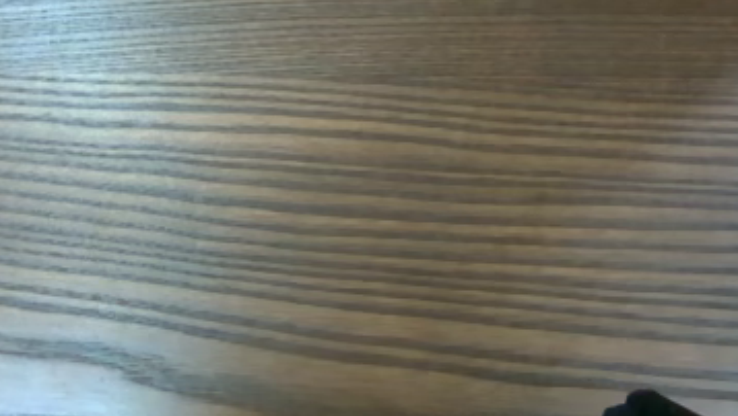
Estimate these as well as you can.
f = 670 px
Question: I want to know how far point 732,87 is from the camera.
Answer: In this image, the depth of point 732,87 is roughly 10.7 inches.

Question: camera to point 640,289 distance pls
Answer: By my estimate, point 640,289 is 11.1 inches from the camera.

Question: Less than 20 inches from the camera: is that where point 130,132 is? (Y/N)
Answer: Y

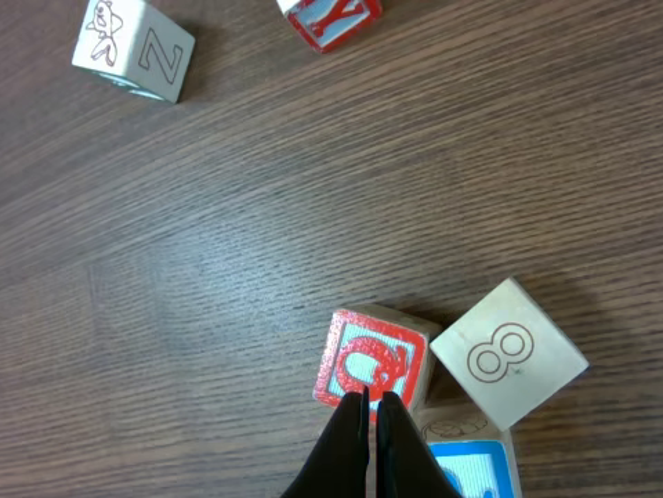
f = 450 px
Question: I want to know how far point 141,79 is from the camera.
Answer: In this image, the depth of point 141,79 is roughly 7.4 inches.

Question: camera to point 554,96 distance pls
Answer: By my estimate, point 554,96 is 5.6 inches from the camera.

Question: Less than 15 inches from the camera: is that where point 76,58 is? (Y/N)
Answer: Y

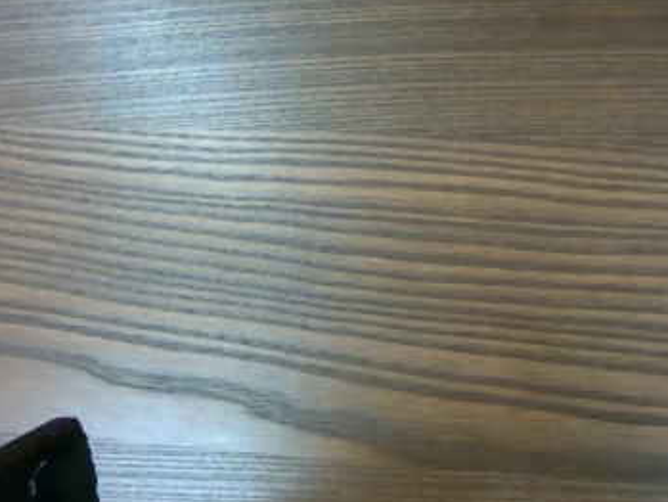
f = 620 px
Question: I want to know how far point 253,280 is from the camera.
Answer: In this image, the depth of point 253,280 is roughly 11.6 inches.

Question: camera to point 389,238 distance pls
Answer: By my estimate, point 389,238 is 11.0 inches from the camera.

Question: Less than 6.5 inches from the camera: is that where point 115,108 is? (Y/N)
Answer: N

